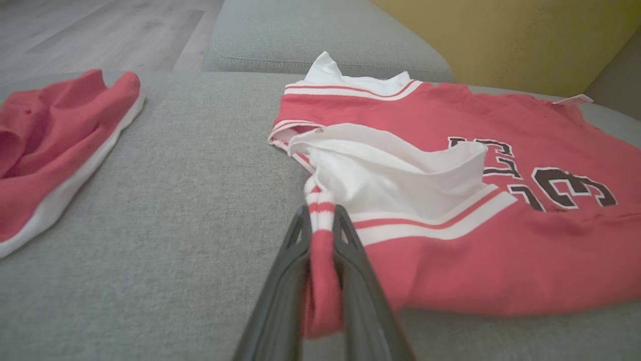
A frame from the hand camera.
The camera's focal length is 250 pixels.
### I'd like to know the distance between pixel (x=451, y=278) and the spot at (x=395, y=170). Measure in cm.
It comes to 6.3 cm.

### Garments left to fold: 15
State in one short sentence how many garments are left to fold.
There are 15 garments left to fold.

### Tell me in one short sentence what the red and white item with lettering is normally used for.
It is normally worn as clothing.

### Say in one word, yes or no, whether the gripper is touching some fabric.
Yes

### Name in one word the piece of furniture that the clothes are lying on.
Sofa

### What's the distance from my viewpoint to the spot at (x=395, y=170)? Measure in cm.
Looks like 14.3 cm.

